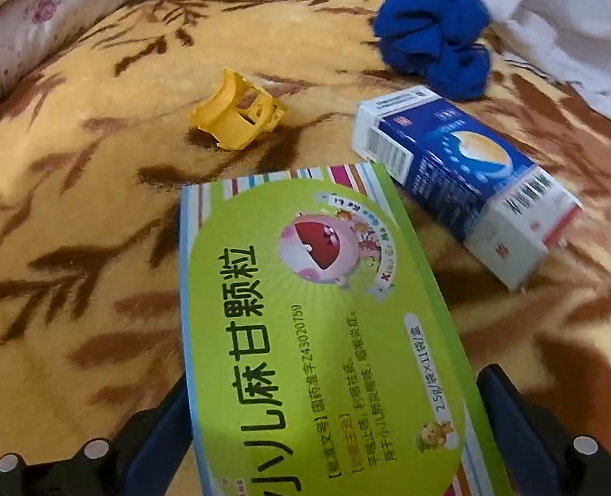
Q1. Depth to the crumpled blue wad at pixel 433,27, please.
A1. 19.7 cm

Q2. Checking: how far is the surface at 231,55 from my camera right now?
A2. 27.7 cm

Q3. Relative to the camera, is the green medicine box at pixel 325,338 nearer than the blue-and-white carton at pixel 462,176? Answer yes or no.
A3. yes

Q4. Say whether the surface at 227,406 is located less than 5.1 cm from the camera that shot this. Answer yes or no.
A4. no

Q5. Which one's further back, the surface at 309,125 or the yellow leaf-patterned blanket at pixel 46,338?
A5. the surface at 309,125

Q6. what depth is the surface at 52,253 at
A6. 16.7 cm

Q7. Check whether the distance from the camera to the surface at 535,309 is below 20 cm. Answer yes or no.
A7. yes

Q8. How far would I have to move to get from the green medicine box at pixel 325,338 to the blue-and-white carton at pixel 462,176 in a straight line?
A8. 9.2 cm

